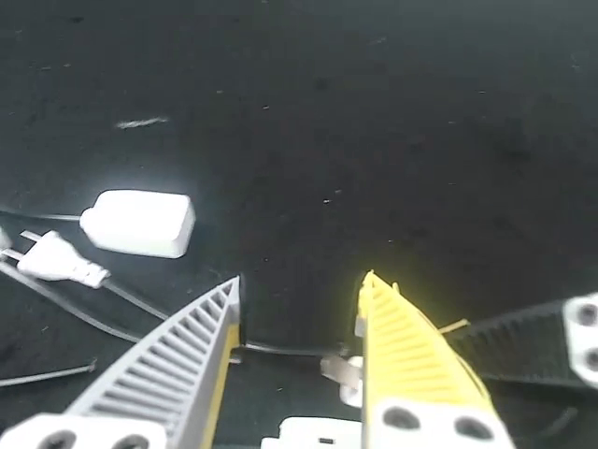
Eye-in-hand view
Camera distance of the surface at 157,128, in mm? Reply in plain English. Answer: The surface at 157,128 has a depth from the camera of 285 mm.
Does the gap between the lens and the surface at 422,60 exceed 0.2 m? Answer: Yes.
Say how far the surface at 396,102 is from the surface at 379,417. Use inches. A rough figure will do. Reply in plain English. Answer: The segment joining the surface at 396,102 and the surface at 379,417 has a length of 11 in.
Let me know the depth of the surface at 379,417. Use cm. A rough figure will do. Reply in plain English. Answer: The camera is separated from the surface at 379,417 by 7 cm.
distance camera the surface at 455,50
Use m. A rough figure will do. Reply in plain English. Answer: The camera sees the surface at 455,50 at a depth of 0.36 m.
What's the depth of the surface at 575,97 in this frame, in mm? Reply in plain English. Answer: The surface at 575,97 lies at roughly 335 mm from the camera.
